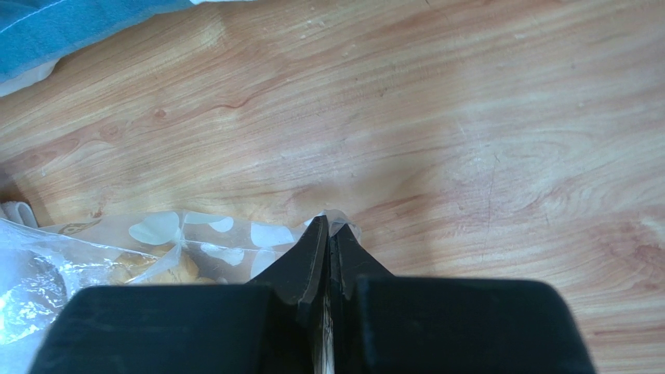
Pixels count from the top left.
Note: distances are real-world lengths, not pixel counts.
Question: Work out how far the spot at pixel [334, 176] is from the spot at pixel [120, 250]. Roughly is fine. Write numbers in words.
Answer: eighteen centimetres

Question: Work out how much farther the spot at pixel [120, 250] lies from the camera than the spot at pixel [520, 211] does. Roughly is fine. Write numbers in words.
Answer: eight centimetres

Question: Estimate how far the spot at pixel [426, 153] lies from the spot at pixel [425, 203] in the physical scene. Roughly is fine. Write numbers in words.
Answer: three centimetres

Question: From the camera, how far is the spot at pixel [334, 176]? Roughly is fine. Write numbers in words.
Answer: twenty centimetres

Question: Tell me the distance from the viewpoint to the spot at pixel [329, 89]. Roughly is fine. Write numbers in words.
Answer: nineteen centimetres

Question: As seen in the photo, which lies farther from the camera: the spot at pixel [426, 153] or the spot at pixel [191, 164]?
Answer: the spot at pixel [191, 164]

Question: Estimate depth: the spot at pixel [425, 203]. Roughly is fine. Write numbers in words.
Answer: nineteen centimetres

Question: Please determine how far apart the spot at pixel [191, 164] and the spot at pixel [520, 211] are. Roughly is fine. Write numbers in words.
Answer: twenty centimetres

